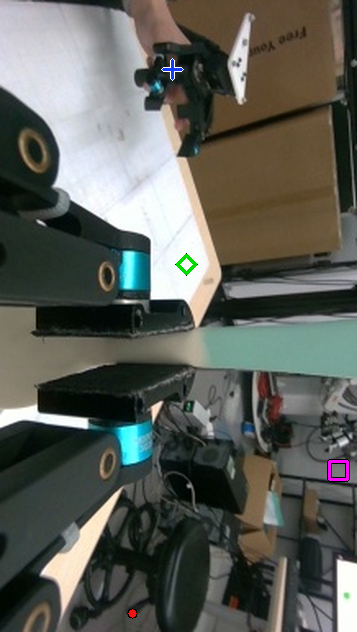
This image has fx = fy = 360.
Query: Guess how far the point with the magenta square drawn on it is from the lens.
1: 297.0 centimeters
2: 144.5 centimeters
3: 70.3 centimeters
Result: 1
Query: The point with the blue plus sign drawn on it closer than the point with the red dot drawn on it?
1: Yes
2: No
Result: 1
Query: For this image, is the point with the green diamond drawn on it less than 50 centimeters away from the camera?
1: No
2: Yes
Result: 1
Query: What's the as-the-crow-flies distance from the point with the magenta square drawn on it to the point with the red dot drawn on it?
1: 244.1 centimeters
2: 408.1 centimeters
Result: 1
